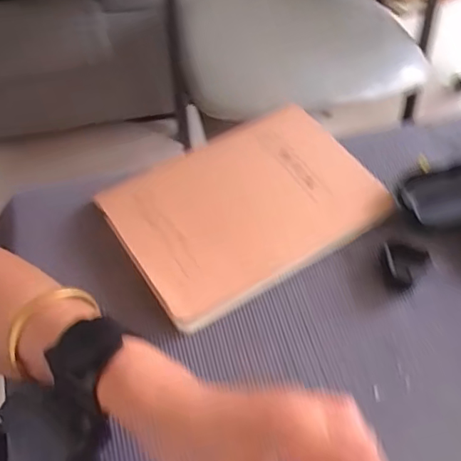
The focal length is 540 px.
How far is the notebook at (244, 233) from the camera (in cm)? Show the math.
Endpoints: (138, 272), (347, 150)
Physical size ≈ 19.2 cm
Size in the image = sqrt((347 - 138)^2 + (272 - 150)^2) = 242 px
Depth = focal length * physical size / size in the image = 540 * 19.2 / 242 = 42.8 cm
